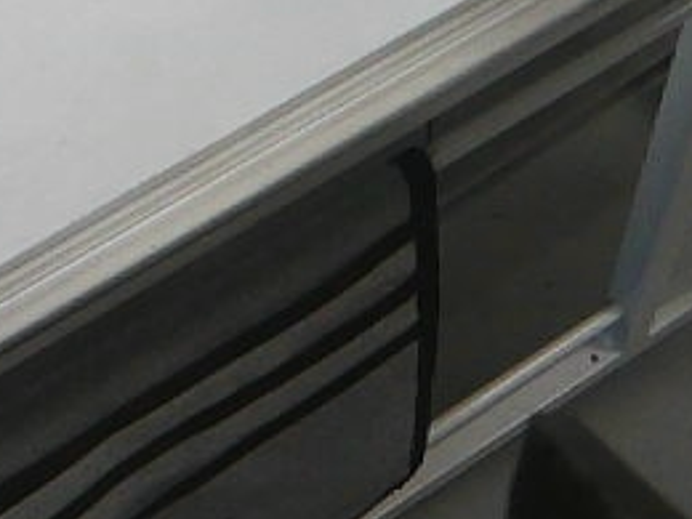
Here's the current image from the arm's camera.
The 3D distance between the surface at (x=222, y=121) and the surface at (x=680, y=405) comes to 963 mm.
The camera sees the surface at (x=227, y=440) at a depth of 514 mm.
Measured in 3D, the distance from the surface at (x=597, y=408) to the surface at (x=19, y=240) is 969 mm.
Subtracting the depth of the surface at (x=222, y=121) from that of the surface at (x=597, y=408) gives 896 mm.
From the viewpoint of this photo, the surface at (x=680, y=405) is 1221 mm away.
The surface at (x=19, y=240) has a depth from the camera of 312 mm.
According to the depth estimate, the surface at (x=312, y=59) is 334 mm from the camera.
